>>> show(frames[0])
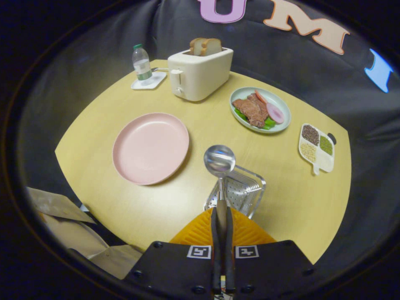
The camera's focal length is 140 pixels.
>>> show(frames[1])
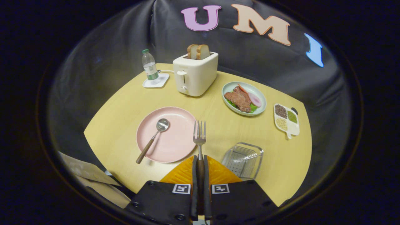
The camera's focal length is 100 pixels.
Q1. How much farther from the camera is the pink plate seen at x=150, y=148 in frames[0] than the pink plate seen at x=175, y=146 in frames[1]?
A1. 4.6 cm

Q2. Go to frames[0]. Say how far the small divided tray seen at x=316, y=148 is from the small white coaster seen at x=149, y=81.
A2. 68.9 cm

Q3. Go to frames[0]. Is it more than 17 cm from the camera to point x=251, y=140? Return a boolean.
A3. true

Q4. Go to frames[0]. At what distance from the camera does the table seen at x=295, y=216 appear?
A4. 25.0 cm

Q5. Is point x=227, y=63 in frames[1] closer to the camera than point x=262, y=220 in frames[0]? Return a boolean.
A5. false

